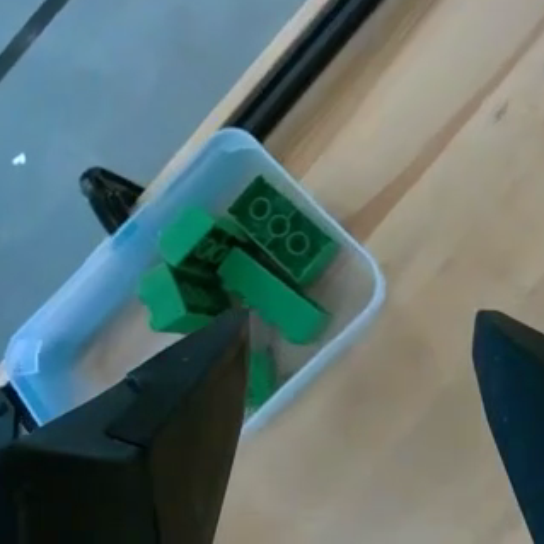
The green block seen at (295, 244) is approximately 31 mm in width.
The estimated length of the green block seen at (295, 244) is 67 mm.
